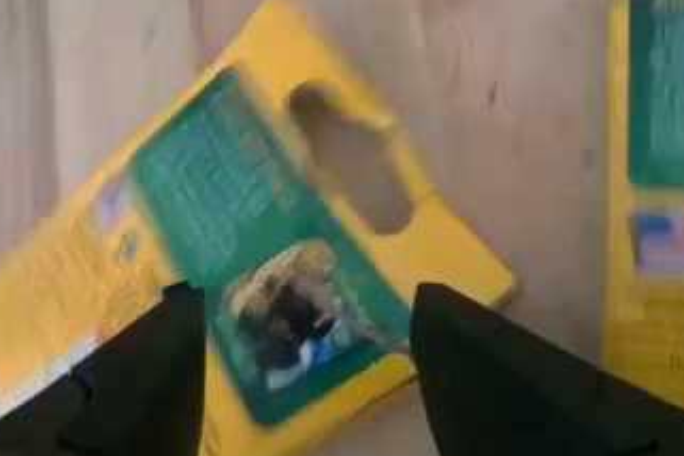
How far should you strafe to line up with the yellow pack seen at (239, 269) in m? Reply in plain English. From here, 0.011 m to the left.
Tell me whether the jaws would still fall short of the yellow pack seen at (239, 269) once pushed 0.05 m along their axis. Nope.
